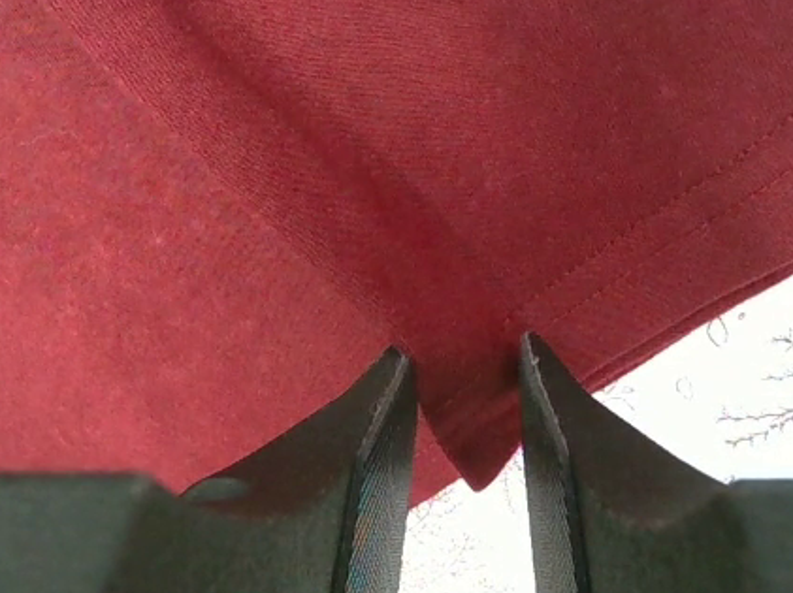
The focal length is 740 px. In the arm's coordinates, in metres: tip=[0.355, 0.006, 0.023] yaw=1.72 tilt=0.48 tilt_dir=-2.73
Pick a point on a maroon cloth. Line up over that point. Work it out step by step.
Maroon cloth: at (266, 89)
Going straight down, the gripper lands at: (472, 327)
Gap right in the image ≈ -0.041 m
Gap up in the image ≈ 0.049 m
Image right, in the arm's axes = (cos(yaw), sin(yaw)) = (cos(1.72), sin(1.72)) = (-0.149, 0.989)
Image up, in the arm's axes = (-sin(yaw), cos(yaw)) = (-0.989, -0.149)
Move = gap right × image right + gap up × image up = -0.041 × (-0.149, 0.989) + 0.049 × (-0.989, -0.149) = (-0.042, -0.048) m
Target = tip + move = (0.355, 0.006) + (-0.042, -0.048) = (0.313, -0.042) m
Length of the move = √((-0.042)² + (-0.048)²) = 0.064 m
Lined up before moving (within 0.02 m)? 0.064 ≥ 0.02, so no
